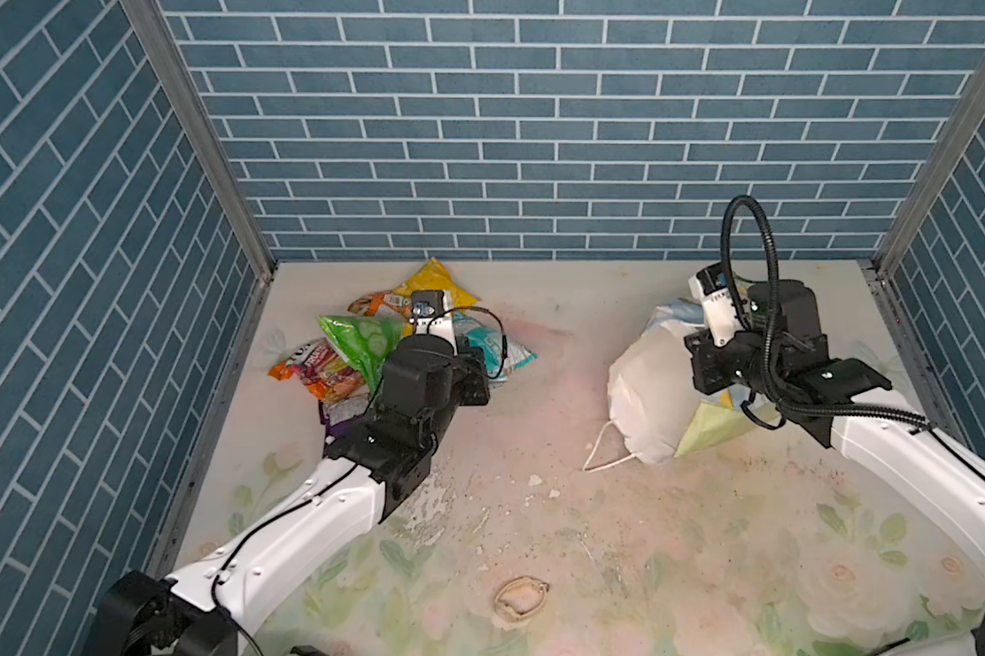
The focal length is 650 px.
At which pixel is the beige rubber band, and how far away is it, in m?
(500, 607), 0.826 m
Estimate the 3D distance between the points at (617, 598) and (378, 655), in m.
0.309
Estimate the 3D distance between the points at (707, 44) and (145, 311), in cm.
89.2
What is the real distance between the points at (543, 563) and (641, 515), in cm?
15.4
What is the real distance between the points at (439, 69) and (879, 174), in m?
0.761
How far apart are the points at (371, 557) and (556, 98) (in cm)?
72.7
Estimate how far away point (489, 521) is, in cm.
92.1
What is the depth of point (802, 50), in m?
0.963
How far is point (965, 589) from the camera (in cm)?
85.8
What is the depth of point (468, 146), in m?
1.091
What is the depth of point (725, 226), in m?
0.692
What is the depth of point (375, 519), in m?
0.588
